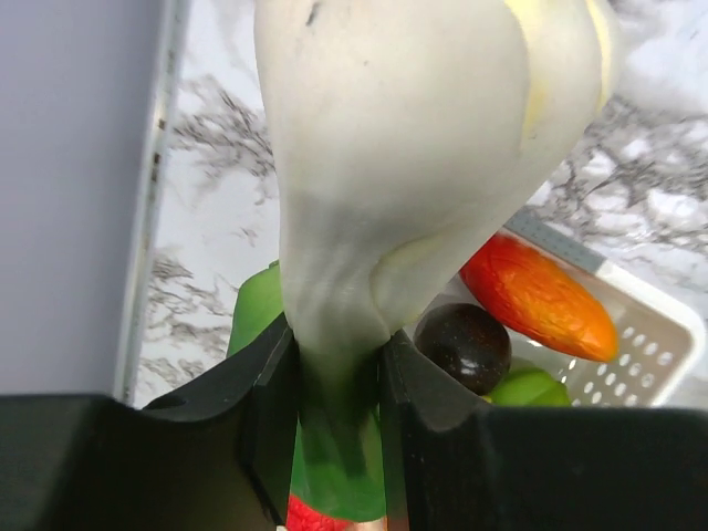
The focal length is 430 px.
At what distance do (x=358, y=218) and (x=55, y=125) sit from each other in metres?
0.348

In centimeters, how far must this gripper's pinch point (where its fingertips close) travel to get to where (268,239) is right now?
22.0

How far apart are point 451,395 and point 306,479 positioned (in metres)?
0.082

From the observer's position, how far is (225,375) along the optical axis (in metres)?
0.089

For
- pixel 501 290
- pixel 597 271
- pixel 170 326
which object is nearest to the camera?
pixel 597 271

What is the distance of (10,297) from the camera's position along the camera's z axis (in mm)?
327

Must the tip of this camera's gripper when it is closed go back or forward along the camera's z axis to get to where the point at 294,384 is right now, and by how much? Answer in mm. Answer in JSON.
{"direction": "back", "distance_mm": 28}

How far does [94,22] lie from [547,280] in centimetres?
38.2

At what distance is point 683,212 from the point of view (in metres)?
0.283

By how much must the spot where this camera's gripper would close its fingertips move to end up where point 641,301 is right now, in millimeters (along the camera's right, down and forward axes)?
(155, -3, 75)

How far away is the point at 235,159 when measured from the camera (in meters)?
0.352

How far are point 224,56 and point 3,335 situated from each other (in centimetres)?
27.7

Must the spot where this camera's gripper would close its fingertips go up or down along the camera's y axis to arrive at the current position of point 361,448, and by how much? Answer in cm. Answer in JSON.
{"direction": "down", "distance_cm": 3.5}

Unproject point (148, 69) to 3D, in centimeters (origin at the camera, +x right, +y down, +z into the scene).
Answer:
(-18.9, -18.3, 39.0)

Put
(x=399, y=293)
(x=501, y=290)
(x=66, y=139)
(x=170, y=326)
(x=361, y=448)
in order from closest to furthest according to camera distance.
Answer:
(x=399, y=293) < (x=361, y=448) < (x=501, y=290) < (x=66, y=139) < (x=170, y=326)

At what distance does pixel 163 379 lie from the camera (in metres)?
0.397

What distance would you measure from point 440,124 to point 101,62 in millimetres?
384

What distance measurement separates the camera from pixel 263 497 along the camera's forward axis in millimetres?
87

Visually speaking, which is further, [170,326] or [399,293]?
[170,326]

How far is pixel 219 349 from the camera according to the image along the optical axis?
1.212 feet

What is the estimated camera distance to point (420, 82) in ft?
0.220

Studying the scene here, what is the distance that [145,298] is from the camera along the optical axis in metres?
0.395

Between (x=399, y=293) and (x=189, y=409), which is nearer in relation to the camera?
(x=189, y=409)

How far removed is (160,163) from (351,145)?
1.159 ft

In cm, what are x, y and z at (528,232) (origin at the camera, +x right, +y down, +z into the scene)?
(9.0, -2.0, 22.7)

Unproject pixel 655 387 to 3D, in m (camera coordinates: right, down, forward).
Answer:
(0.158, 0.062, 0.227)
